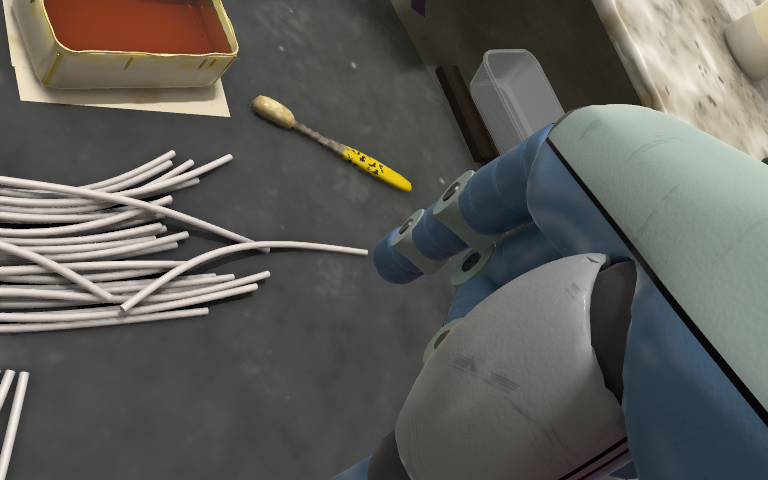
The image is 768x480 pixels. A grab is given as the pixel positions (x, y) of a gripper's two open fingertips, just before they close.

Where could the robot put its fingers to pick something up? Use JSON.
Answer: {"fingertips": [[332, 163], [335, 136]]}

